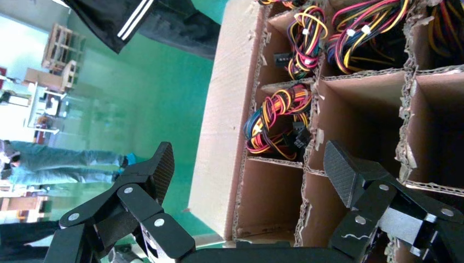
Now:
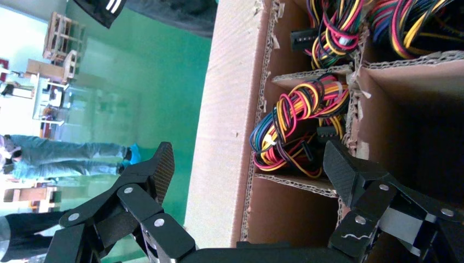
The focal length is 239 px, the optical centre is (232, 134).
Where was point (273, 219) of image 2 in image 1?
[261, 194]
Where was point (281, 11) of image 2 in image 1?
[268, 38]
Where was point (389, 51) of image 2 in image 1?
[338, 69]
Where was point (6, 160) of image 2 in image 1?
[5, 165]
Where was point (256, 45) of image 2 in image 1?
[250, 62]
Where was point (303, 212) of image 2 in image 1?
[284, 191]
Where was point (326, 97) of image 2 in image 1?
[296, 99]
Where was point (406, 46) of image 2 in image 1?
[346, 66]
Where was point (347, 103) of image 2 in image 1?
[310, 103]
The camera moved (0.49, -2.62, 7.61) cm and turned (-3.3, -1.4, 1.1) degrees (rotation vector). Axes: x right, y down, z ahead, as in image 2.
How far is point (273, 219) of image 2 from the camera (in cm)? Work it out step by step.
Match in image 1: (261, 194)
Lens distortion: small
Without the rotation = (261, 194) rotated by (3.3, 1.4, -1.1) degrees = (268, 179)
Disparity in y = 179 - 219 = -40 px
Pixels from centre = 179 - 134 = 45 px
Depth = (focal length × move down - pixels from centre × move ahead) / disparity = (239 × (-2.62) - 45 × 7.61) / (-40) = (-626.18 - 342.45) / (-40) = -968.63 / (-40) = 24.2 cm
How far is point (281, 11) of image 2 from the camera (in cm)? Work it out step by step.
Match in image 1: (268, 38)
Lens distortion: small
Without the rotation = (268, 38) rotated by (3.3, 1.4, -1.1) degrees = (273, 20)
Disparity in y = 20 - 11 = 9 px, too small to triangulate
Depth by eye ≈ 23.3 cm
